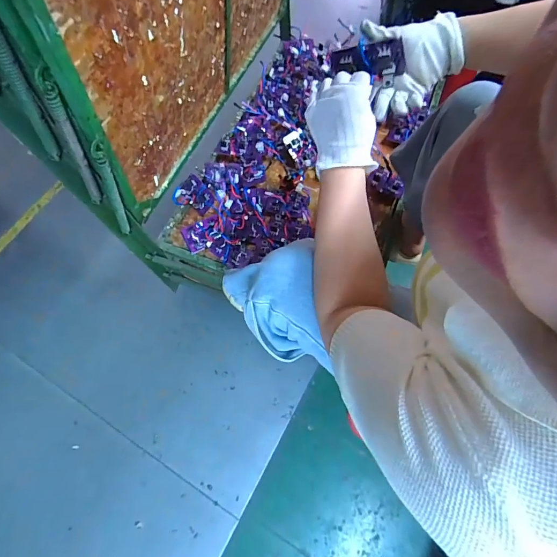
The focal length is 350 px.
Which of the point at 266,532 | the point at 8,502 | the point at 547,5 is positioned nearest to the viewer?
the point at 547,5

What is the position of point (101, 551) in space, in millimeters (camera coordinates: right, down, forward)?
(-454, 697, 935)

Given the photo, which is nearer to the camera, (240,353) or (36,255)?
(240,353)

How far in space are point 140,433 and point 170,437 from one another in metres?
0.088

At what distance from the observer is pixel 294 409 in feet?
3.332

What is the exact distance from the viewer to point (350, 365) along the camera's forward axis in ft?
1.005

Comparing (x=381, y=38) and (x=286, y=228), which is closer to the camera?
(x=381, y=38)

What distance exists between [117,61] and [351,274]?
0.427 metres

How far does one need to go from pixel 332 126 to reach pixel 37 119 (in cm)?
38.9

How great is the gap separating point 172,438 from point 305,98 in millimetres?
1014

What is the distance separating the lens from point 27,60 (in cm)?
38.7

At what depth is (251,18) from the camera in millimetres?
833

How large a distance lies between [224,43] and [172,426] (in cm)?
98.7

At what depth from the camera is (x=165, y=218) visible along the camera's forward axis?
43.39 inches

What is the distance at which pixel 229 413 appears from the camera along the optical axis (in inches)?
40.29

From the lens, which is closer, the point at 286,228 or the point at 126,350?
the point at 286,228

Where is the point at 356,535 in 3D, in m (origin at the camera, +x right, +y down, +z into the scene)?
(0.194, 0.638, 0.907)

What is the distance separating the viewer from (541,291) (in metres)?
0.095

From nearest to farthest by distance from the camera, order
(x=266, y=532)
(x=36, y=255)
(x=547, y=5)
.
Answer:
(x=547, y=5) → (x=266, y=532) → (x=36, y=255)

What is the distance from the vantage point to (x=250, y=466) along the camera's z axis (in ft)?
3.195

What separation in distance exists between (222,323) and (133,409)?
34.6cm

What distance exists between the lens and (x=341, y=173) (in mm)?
432

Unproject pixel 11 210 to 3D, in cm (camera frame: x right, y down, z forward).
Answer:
(-123.6, -31.8, 161.0)
